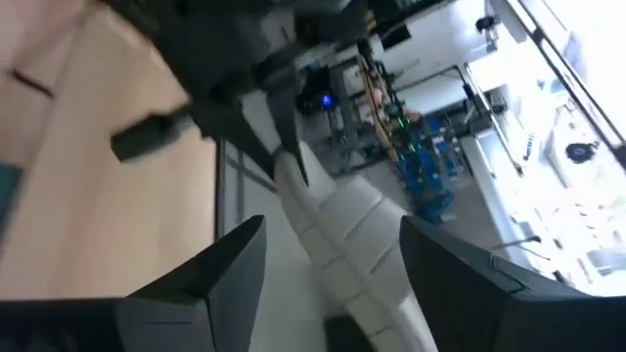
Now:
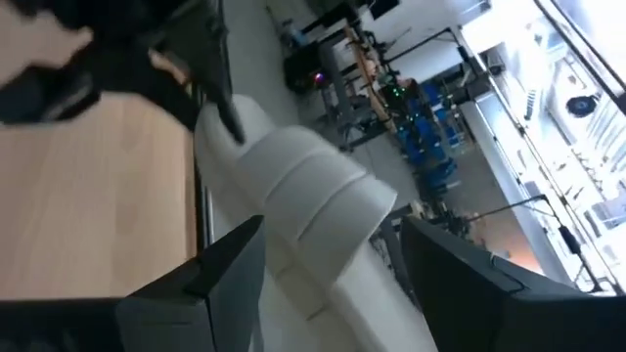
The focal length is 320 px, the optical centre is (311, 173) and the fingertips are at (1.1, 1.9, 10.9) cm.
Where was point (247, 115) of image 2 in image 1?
[309, 163]
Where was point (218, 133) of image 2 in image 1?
[298, 180]
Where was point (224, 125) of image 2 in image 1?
[300, 173]
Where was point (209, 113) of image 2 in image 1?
[290, 163]
